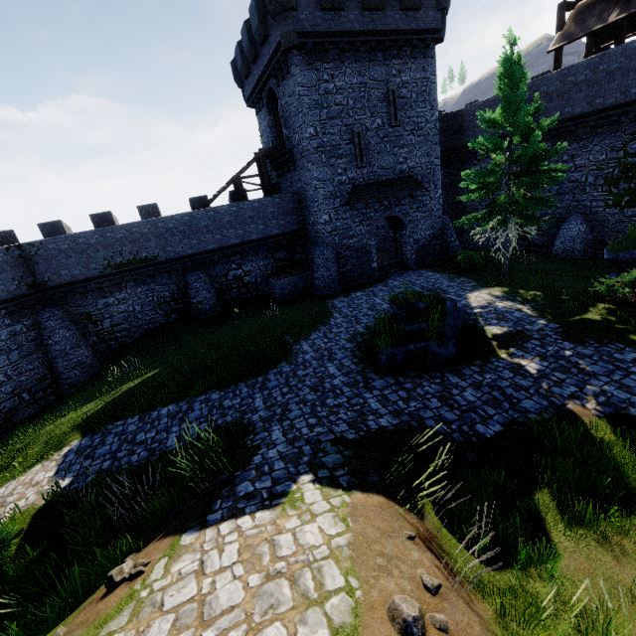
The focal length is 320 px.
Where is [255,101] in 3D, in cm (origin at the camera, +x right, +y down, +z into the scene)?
(-471, -1638, 2409)

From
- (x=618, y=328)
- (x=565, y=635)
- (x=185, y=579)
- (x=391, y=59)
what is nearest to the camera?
(x=185, y=579)

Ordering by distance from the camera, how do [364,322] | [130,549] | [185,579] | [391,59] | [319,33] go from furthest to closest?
[391,59] → [319,33] → [364,322] → [130,549] → [185,579]

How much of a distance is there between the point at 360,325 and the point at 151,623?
12933 mm

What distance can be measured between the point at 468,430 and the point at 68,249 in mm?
21793

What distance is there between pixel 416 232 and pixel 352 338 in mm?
13228

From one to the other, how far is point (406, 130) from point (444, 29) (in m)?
5.88

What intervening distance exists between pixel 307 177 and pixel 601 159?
16.8 metres

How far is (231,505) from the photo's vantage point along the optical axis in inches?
196

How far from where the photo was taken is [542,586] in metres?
4.55

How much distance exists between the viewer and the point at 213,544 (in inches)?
163

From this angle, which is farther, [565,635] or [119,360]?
[119,360]

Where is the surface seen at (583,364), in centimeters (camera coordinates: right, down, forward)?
(795, 138, 951)

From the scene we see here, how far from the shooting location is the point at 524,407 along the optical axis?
27.1 ft

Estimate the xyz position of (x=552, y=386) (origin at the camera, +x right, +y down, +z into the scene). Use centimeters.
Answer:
(654, 190, 888)

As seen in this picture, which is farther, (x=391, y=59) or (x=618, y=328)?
(x=391, y=59)

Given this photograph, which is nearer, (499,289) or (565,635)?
(565,635)

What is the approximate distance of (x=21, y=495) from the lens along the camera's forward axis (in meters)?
8.70

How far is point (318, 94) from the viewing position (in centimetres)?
1828

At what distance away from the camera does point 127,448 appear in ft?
31.7

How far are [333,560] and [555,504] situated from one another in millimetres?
4337

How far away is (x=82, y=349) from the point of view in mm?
19203

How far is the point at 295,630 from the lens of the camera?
284 centimetres
